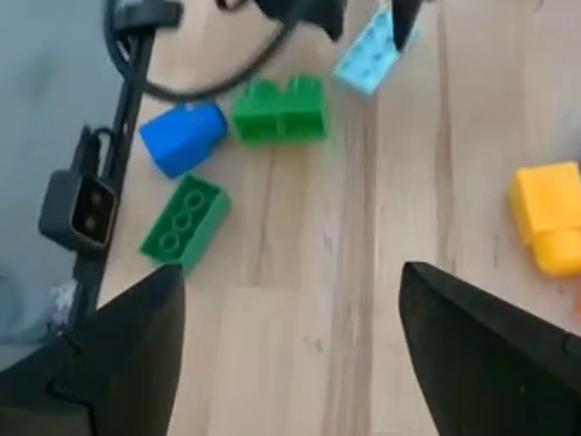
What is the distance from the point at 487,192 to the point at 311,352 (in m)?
0.146

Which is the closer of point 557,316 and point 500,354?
point 500,354

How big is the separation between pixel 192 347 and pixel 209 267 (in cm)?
5.2

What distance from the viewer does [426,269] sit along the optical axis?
0.105m

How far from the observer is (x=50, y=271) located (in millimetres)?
1343

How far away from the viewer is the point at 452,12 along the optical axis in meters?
0.407

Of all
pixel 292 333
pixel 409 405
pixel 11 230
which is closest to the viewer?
pixel 409 405

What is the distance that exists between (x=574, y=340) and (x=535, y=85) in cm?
33.9

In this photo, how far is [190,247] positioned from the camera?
0.358m

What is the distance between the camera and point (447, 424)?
0.299ft

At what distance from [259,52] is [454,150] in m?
0.163

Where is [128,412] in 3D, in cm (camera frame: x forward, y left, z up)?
(7.0, 2.1, -2.5)

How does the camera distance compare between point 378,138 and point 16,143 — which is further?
point 16,143

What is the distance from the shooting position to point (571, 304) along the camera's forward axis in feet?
1.060

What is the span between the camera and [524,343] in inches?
2.91

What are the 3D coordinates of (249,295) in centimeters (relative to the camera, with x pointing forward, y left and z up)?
(35.9, 2.7, -4.9)

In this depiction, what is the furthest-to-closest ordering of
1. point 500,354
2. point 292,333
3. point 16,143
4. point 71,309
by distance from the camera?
point 16,143
point 71,309
point 292,333
point 500,354

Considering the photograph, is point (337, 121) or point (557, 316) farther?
point (337, 121)

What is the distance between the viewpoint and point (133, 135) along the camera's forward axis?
0.424m

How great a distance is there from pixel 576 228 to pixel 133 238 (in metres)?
0.274

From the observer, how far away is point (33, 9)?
1714 mm

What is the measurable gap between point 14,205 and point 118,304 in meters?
1.533

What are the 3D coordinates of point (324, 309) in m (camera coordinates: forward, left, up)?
(0.347, -0.020, -0.055)
